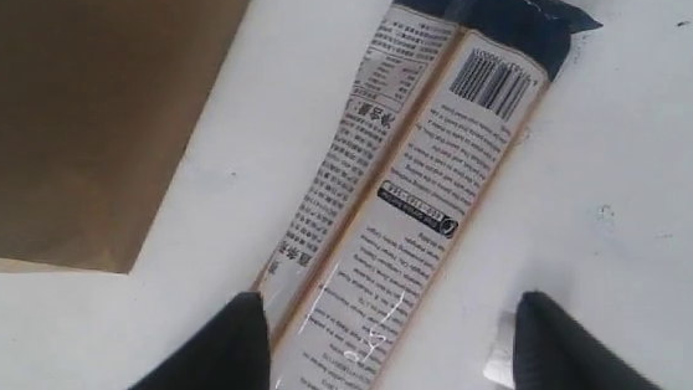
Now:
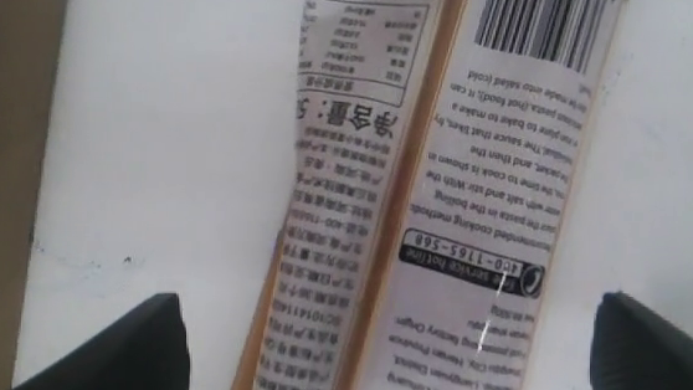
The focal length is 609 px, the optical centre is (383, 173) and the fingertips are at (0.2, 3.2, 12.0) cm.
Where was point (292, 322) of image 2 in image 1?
[311, 207]
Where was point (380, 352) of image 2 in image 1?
[354, 241]
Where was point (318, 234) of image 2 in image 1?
[336, 167]
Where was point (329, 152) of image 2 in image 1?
[354, 127]
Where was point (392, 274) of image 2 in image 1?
[371, 200]
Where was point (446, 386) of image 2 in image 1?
[383, 268]
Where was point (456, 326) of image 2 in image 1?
[398, 238]
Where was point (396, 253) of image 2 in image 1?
[376, 191]
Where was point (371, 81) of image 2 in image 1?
[387, 96]
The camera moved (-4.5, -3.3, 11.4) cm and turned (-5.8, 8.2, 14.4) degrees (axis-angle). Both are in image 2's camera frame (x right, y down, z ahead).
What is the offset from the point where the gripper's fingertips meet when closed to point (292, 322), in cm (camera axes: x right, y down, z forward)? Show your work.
Same point in image 1: (311, 207)
Lens distortion: small
Without the rotation = (311, 207) rotated by (5.8, -8.2, -14.4) degrees = (225, 174)
Disparity in y = 174 - 322 = -148 px
Pixels from centre = 174 - 173 = 1 px
Depth = (focal length * move down - pixels from centre * move ahead) / disparity = (609 * (-3.3) - 1 * 11.4) / (-148) = (-2009.7 - 11.4) / (-148) = -2021.1 / (-148) = 13.7 cm
Right of the camera = (x - centre x) * depth / focal length = (292 - 383) * 13.7 / 609 = -2.0 cm
Down from the camera = (y - centre y) * depth / focal length = (322 - 173) * 13.7 / 609 = 3.4 cm
From the fingertips = (right, down, depth) - fingertips = (-2.0, 3.4, 13.7) - (0.2, 3.2, 12.0) = (-2.2, 0.2, 1.7) cm
Would the fingertips close on that exact spot? maybe
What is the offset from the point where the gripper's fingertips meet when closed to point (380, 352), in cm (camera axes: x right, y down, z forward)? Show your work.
Same point in image 1: (354, 241)
Lens distortion: small
Without the rotation = (354, 241) rotated by (5.8, -8.2, -14.4) degrees = (277, 196)
Disparity in y = 196 - 352 = -156 px
Pixels from centre = 196 - 173 = 23 px
Depth = (focal length * move down - pixels from centre * move ahead) / disparity = (609 * (-3.3) - 23 * 11.4) / (-156) = (-2009.7 - 262.2) / (-156) = -2271.9 / (-156) = 14.6 cm
Right of the camera = (x - centre x) * depth / focal length = (380 - 383) * 14.6 / 609 = -0.1 cm
Down from the camera = (y - centre y) * depth / focal length = (352 - 173) * 14.6 / 609 = 4.3 cm
From the fingertips = (right, down, depth) - fingertips = (-0.1, 4.3, 14.6) - (0.2, 3.2, 12.0) = (-0.3, 1.1, 2.6) cm
Would the fingertips close on that exact spot? no
